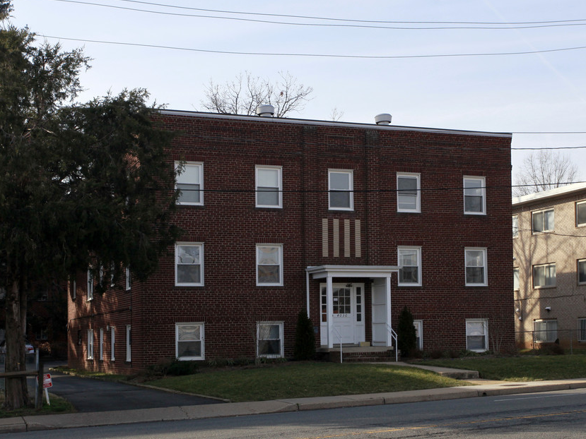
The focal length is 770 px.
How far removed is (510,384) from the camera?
20.0 metres

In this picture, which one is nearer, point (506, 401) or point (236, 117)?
point (506, 401)

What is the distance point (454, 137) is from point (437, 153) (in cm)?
101

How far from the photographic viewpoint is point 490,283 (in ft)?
101

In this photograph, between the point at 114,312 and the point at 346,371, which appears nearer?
the point at 346,371

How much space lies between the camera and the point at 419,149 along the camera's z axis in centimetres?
3003

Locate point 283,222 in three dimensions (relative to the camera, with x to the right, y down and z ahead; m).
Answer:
(-0.34, 0.12, 28.08)

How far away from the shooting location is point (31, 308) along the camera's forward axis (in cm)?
5527

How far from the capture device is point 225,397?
1853 centimetres

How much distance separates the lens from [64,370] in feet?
121

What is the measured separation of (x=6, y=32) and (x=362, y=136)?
51.4 ft

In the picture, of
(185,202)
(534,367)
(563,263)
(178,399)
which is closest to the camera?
(178,399)

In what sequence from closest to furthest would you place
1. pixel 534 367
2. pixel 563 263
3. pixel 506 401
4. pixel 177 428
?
pixel 177 428 → pixel 506 401 → pixel 534 367 → pixel 563 263

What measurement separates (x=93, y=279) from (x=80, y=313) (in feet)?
62.4

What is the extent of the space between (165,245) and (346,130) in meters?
12.5

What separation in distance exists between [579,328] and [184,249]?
23613 millimetres

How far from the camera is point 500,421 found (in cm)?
1247

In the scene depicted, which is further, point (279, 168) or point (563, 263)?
point (563, 263)

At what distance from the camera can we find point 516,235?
4617 cm

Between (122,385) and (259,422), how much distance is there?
11699 millimetres

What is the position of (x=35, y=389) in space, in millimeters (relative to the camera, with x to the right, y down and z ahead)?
(-6286, 4171, 18617)

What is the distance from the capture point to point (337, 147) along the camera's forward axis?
28985mm

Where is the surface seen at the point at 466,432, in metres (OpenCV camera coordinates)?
(2.57, 3.16, 11.40)
